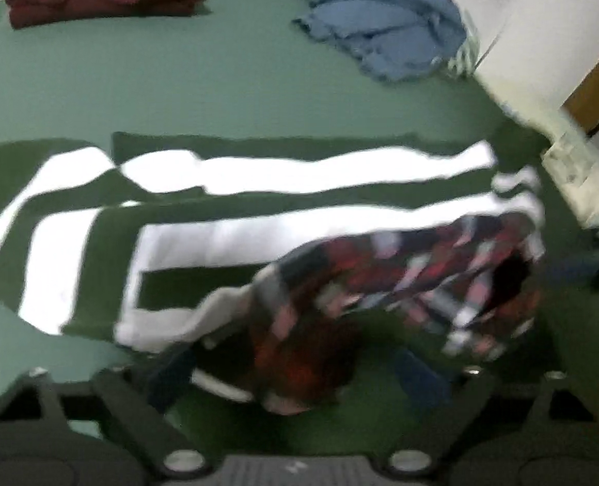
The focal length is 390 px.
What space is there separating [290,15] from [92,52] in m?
0.301

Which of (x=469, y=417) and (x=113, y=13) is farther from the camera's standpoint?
(x=113, y=13)

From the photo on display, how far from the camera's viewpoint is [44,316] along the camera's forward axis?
6.96 inches

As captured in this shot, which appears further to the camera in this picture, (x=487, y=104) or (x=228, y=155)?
(x=487, y=104)

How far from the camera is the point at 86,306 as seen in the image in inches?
7.32

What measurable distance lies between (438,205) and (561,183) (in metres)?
0.747

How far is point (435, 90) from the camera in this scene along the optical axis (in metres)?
0.513

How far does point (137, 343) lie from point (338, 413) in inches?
4.66

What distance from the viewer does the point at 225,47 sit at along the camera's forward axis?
393 millimetres

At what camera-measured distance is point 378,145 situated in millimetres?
341

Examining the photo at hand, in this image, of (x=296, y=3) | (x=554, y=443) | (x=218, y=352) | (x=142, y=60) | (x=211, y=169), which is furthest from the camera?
(x=296, y=3)

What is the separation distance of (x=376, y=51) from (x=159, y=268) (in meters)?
0.429

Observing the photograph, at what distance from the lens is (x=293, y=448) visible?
0.611 feet

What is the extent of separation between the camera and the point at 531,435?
0.060 metres

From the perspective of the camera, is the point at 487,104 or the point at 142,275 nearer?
the point at 142,275

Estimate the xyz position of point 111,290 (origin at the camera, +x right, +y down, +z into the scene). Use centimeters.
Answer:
(-10.3, 2.5, 19.4)

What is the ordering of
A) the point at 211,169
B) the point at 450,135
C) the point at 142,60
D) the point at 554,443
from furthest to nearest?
1. the point at 450,135
2. the point at 142,60
3. the point at 211,169
4. the point at 554,443

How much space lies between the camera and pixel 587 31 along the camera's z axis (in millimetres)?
906

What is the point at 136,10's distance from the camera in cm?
36.9

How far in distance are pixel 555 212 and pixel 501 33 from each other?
71.0 cm

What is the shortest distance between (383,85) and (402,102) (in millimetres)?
35

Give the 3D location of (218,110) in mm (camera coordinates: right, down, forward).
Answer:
(-72, -118, 326)

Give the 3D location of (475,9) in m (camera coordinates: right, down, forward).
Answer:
(0.439, -0.592, 0.768)
